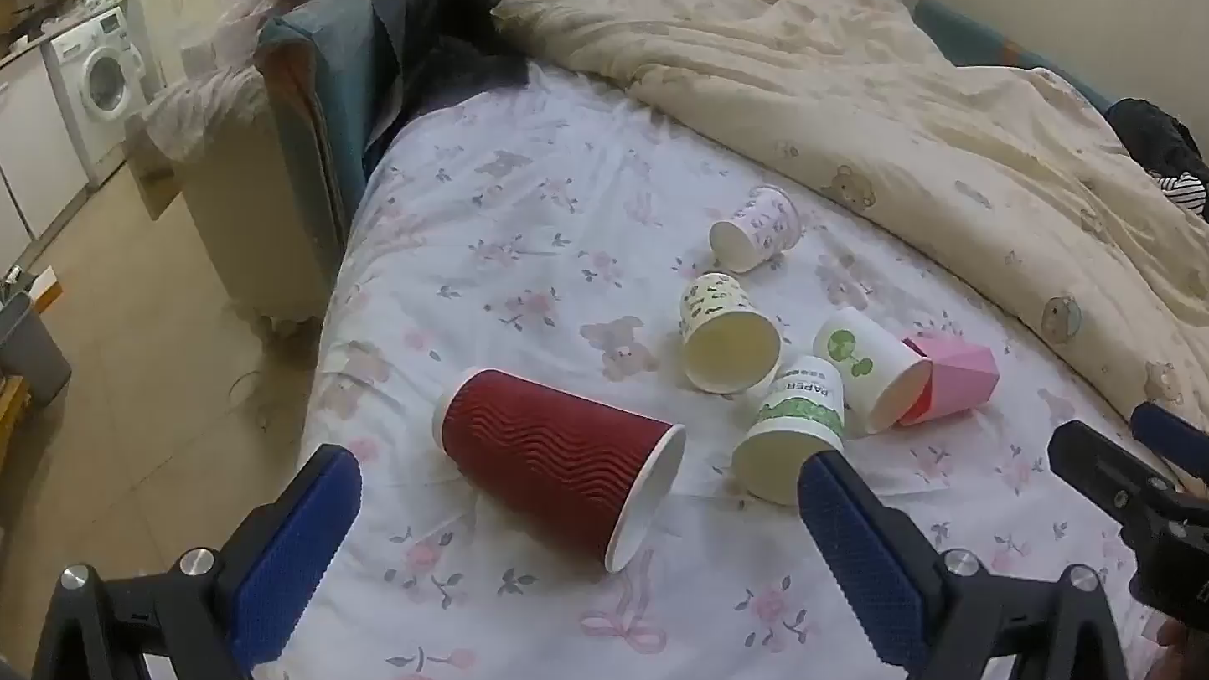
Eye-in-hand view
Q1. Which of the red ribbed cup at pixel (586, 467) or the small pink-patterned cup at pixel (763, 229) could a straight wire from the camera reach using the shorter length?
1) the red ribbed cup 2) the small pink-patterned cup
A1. 1)

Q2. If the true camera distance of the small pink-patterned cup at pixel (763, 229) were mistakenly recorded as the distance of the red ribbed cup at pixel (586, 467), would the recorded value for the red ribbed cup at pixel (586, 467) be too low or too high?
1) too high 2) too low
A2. 1)

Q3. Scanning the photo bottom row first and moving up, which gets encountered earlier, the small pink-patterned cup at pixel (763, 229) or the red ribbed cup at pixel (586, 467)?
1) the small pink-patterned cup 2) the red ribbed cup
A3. 2)

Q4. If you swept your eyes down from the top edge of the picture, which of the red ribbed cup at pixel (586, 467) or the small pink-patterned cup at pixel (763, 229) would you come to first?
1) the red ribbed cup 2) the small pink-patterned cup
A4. 2)

